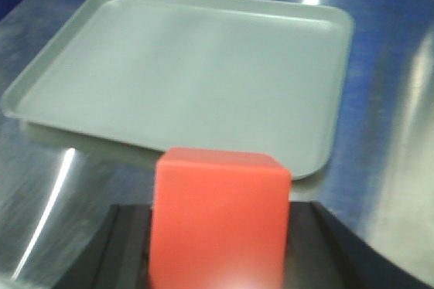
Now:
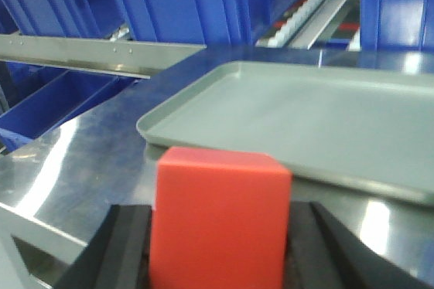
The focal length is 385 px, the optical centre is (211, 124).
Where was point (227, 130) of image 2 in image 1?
[108, 95]
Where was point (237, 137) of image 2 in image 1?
[120, 105]
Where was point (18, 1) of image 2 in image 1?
out of view
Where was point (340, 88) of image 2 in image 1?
[227, 22]
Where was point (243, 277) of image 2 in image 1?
moved
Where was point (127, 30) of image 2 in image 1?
out of view
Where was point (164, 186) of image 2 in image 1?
moved
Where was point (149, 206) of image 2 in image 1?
on the gripper
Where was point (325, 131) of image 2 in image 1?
[209, 90]
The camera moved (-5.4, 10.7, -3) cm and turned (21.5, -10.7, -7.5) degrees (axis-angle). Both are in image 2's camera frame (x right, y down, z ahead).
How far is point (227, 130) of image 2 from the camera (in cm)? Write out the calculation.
In image 1: (108, 95)
Lens distortion: small
Without the rotation = (108, 95) rotated by (-21.5, 10.7, 7.5) degrees = (175, 233)
Disparity in y = 233 - 130 = 103 px
Pixels from centre = 233 - 124 = 109 px
Depth = (focal length * move down - pixels from centre * move ahead) / disparity = (385 * 10.7 - 109 * (-3)) / 103 = (4119.5 - (-327)) / 103 = 4446.5 / 103 = 43.2 cm
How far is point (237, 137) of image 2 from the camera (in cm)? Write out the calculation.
In image 1: (120, 105)
Lens distortion: small
Without the rotation = (120, 105) rotated by (-21.5, 10.7, 7.5) degrees = (185, 245)
Disparity in y = 245 - 137 = 108 px
Pixels from centre = 245 - 124 = 121 px
Depth = (focal length * move down - pixels from centre * move ahead) / disparity = (385 * 10.7 - 121 * (-3)) / 108 = (4119.5 - (-363)) / 108 = 4482.5 / 108 = 41.5 cm
